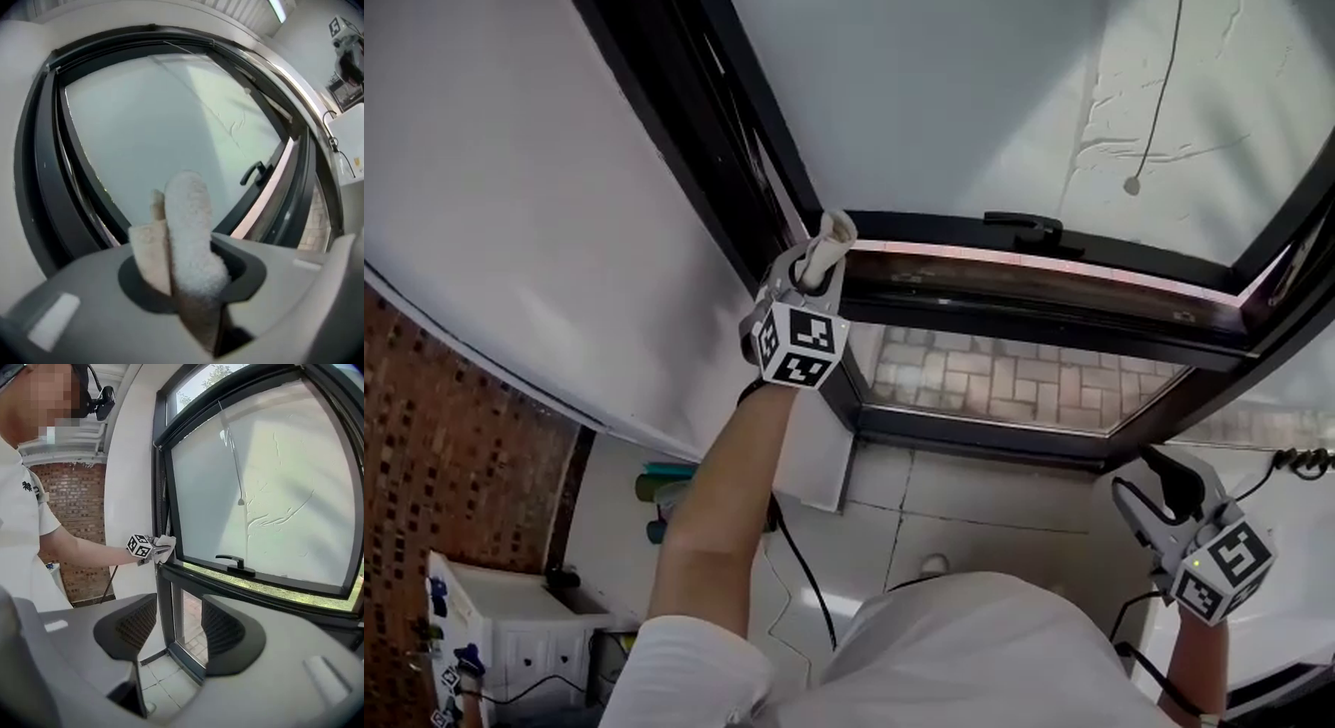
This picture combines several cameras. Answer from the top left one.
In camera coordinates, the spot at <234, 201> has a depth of 28.7 cm.
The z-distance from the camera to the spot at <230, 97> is 38.2 cm.
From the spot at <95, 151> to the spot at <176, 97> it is 29.5 cm.
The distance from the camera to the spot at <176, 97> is 30.0 cm.
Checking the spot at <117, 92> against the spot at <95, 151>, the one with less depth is the spot at <95, 151>.
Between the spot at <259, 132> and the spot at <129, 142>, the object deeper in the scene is the spot at <259, 132>.
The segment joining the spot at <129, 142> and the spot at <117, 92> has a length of 19.6 cm.
